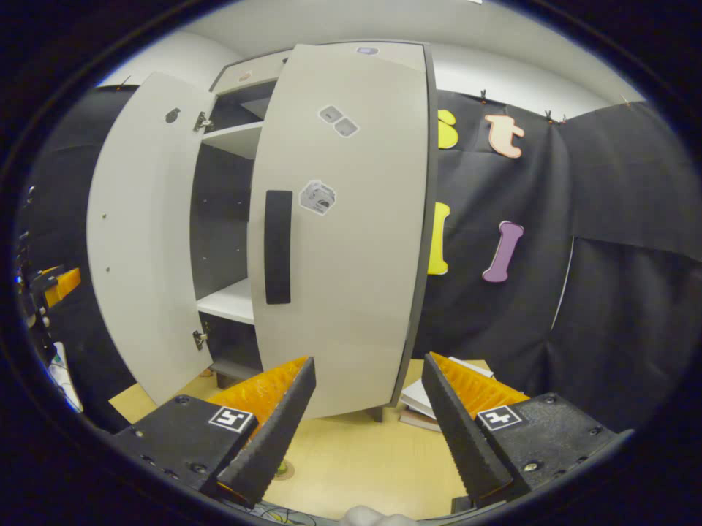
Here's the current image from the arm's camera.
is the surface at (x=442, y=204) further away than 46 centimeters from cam Yes
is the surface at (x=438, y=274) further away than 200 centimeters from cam No
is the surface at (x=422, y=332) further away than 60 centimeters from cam Yes
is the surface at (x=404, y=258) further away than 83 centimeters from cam No
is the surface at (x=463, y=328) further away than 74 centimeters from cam Yes
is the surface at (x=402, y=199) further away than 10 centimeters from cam Yes
